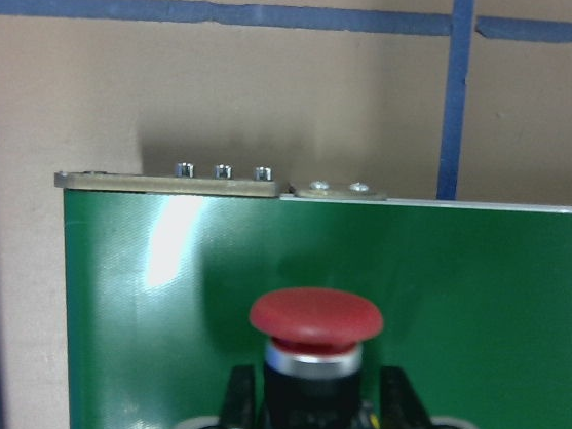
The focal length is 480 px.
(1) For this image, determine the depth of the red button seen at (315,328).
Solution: About 137mm
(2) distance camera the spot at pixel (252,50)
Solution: About 232mm
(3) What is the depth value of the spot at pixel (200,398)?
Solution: About 179mm
